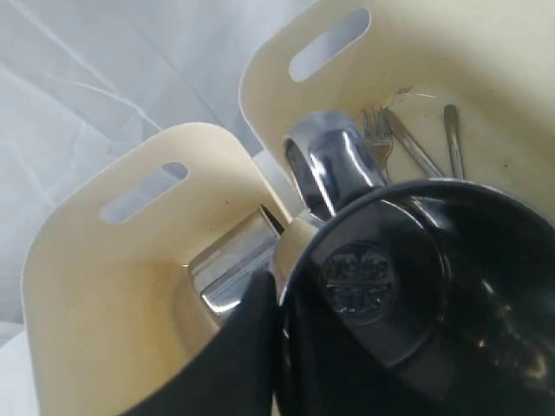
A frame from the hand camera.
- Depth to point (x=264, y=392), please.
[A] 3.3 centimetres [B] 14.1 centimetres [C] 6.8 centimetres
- C
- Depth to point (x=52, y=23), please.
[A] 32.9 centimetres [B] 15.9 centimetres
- A
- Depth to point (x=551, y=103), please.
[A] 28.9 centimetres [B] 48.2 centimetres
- A
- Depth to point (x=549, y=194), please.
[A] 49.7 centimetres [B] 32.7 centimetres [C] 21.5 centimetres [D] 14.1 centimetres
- B
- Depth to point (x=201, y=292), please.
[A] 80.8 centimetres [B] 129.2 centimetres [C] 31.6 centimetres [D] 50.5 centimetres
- C
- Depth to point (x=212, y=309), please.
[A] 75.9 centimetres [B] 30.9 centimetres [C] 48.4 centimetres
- B
